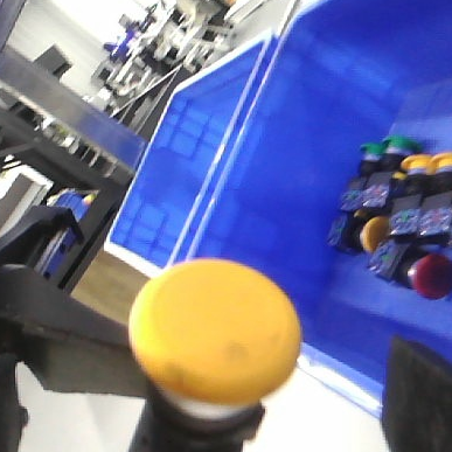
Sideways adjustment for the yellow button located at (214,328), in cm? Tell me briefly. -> 0.2 cm to the right or so.
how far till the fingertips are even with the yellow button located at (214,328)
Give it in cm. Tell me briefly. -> About 1.0 cm.
